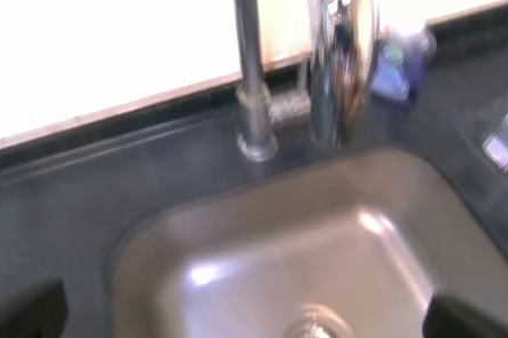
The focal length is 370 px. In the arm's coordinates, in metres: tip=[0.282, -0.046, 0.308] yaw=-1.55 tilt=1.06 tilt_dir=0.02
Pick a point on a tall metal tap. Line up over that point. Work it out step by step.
Tall metal tap: pixel (247, 69)
Where the gripper would land: (269, 336)
Offset right in the picture ≈ -0.020 m
Offset up in the picture ≈ 0.234 m
Picture right, in the arm's axes = (cos(yaw), sin(yaw)) = (cos(-1.55), sin(-1.55)) = (0.021, -1.000)
Picture up, in the arm's axes = (-sin(yaw), cos(yaw)) = (1.000, 0.021)
Move = offset right * picture right + offset up * picture up = -0.020 * (0.021, -1.000) + 0.234 * (1.000, 0.021) = (0.234, 0.025) m
Goal = tip + move = (0.282, -0.046) + (0.234, 0.025) = (0.516, -0.021) m
Distance to move = sqrt(0.234^2 + 0.025^2) = 0.235 m
Already lined up (within 0.02 m)? 0.235 >= 0.02, so no
